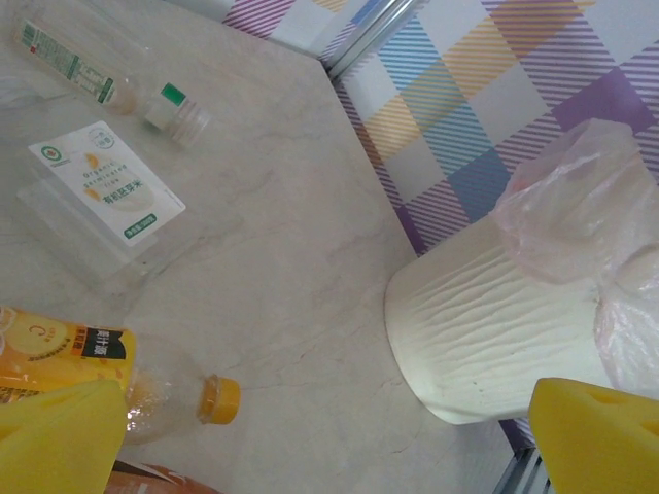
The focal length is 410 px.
<question>Given the spot at <481, 260> and the spot at <195, 449>, return the one farther from the camera.</question>
<answer>spot at <481, 260></answer>
<question>Please report the distance between the lens and the spot at <607, 117>. (in centimeters)</question>
<answer>52.4</answer>
<question>Report the depth value at the spot at <491, 21>. (in centimeters)</question>
<answer>60.0</answer>
<question>Judging from the image, how far is the spot at <631, 345> from the spot at <491, 21> in centimeters?</question>
<answer>50.5</answer>
<question>The spot at <212, 281> is how far from the camera in centimeters?</question>
<answer>35.8</answer>
<question>What's the distance from my viewpoint to the spot at <631, 345> in centimeters?</question>
<answer>31.6</answer>
